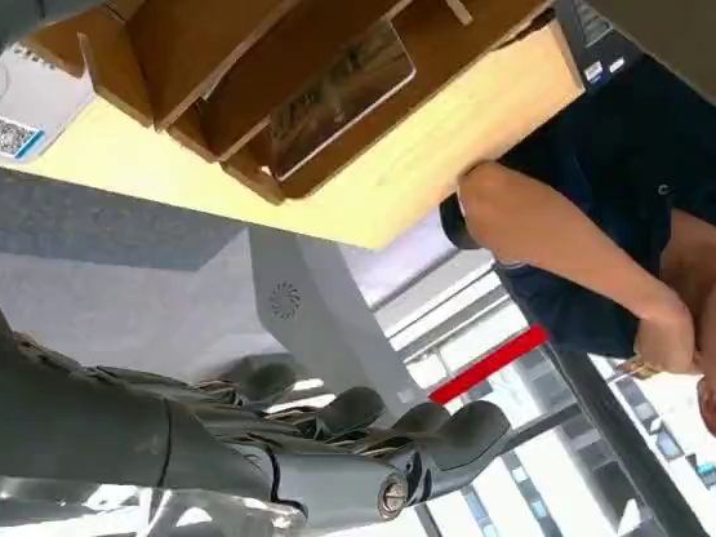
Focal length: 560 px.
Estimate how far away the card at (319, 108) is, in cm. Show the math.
Real span ~ 5.8 cm
Edge pixels: (268, 148), (402, 44)
Span in the image = sqrt((402 - 268)**2 + (148 - 44)**2) = 170 px
Distance = focal length * real span / span in the image = 560 * 5.8 / 170 = 19.1 cm
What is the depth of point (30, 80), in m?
0.259
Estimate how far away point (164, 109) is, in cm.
19.9
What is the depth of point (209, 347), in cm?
308.3
